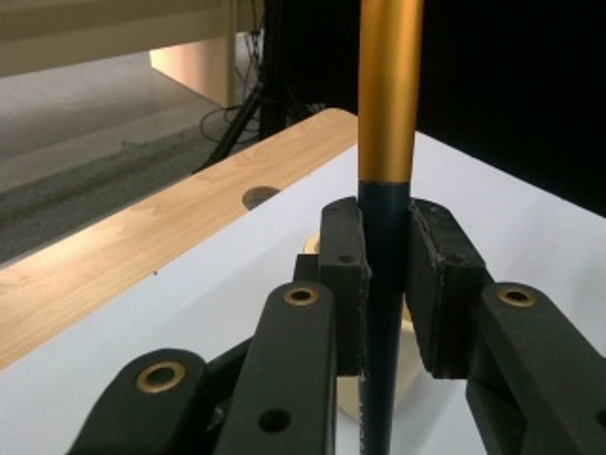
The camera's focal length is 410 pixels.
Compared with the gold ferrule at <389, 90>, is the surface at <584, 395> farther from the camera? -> no
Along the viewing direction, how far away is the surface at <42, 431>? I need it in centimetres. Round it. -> about 25 cm
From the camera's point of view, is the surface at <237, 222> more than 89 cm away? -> no
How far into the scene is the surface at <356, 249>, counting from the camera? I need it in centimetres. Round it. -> about 8 cm
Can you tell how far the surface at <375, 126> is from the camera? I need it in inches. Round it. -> about 4 in
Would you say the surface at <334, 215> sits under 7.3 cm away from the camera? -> no
